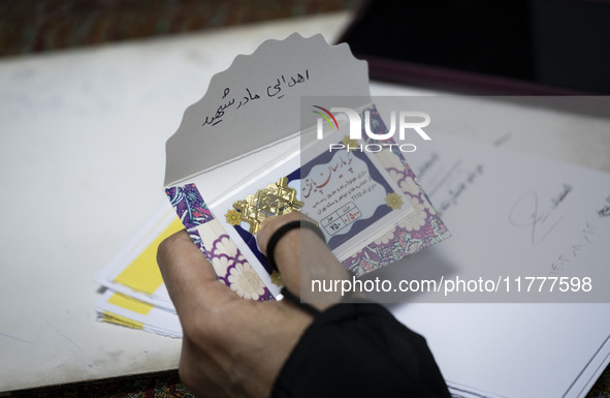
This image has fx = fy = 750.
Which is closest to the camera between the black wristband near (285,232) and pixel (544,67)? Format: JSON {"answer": "black wristband near (285,232)"}
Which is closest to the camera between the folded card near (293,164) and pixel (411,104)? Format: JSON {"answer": "folded card near (293,164)"}
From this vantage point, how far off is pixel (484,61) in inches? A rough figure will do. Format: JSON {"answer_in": 21}
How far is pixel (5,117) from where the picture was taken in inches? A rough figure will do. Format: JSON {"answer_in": 21}
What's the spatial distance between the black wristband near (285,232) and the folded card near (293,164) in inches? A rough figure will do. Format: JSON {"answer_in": 2}
